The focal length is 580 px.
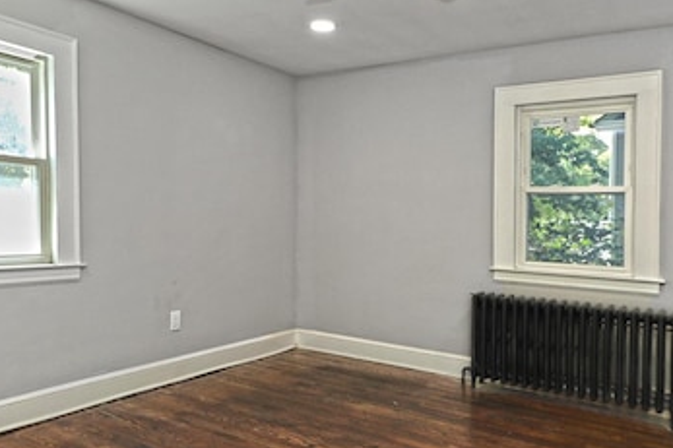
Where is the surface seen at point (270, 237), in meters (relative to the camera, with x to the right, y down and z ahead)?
(-0.61, 0.13, 5.23)

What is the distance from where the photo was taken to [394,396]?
160 inches

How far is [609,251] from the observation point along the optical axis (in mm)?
4266

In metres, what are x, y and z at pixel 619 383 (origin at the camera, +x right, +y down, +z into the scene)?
(1.82, 1.04, 3.87)

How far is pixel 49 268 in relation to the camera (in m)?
3.32

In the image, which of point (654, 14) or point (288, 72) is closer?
point (654, 14)

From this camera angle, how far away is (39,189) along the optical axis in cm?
339

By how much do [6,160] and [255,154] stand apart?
2.21 metres

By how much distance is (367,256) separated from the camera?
5151 millimetres

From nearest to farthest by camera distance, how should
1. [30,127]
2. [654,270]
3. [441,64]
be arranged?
1. [30,127]
2. [654,270]
3. [441,64]

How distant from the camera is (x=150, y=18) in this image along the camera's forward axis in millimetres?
3925

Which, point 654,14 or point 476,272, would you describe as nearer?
point 654,14

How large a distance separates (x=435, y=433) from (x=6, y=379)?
2.49m

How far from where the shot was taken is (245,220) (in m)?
4.94

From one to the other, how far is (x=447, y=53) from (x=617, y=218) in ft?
5.76

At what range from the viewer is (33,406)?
3199 mm

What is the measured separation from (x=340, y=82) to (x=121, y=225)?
245 centimetres

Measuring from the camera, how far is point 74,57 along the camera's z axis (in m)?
3.50

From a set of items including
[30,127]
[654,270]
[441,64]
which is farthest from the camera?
[441,64]

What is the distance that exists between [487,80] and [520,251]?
1314 mm

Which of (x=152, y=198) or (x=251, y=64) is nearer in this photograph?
(x=152, y=198)

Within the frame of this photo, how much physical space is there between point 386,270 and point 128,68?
260cm

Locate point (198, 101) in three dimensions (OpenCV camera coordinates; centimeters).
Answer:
(-106, -92, 445)
